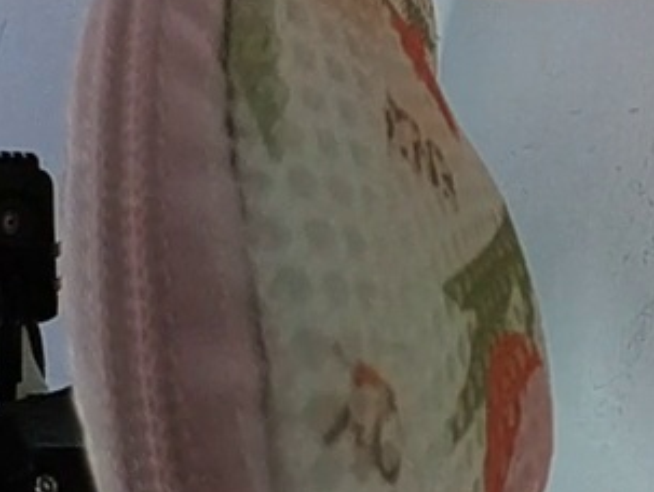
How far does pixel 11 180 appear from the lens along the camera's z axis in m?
0.22

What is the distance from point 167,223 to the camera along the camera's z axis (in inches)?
2.31

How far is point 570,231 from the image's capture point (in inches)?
10.35

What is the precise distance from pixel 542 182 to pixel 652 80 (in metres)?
0.07

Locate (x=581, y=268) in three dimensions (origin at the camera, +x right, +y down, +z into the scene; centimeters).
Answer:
(9.2, 0.7, 25.7)

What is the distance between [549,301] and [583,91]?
81mm

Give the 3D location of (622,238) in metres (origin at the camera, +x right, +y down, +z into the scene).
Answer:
(0.099, -0.004, 0.236)

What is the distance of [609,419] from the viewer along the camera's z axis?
0.24 meters

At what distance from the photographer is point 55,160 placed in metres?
0.67

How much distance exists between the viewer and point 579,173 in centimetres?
26.0

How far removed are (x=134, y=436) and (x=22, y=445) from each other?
0.516ft

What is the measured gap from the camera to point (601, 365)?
0.24 m

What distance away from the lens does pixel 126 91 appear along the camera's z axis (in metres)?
0.06

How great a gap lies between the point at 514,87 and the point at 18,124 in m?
0.51

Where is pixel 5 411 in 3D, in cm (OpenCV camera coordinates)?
(-9.1, 4.4, 19.1)

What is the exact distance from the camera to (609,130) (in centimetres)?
24.4
